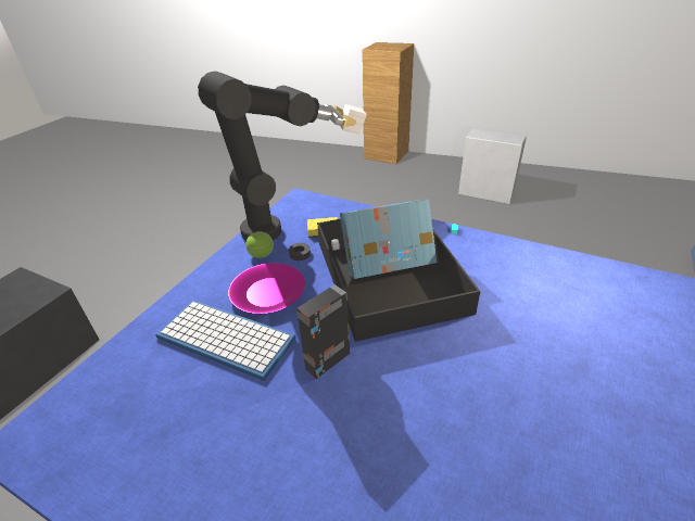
How far into the scene is the block at (354, 115), counting from the camera? Roughly is fine. Say it as you would aloud. -> one hundred thirty-six centimetres
Tell me how far into the scene the surface at (452, 270) sits, measured from the camera. Roughly is fine. Say it as you would aloud. -> one hundred thirteen centimetres
Determine the distance from the block at (354, 115) to the surface at (452, 270). Roughly is fine. Say it as you would aloud. -> fifty-eight centimetres
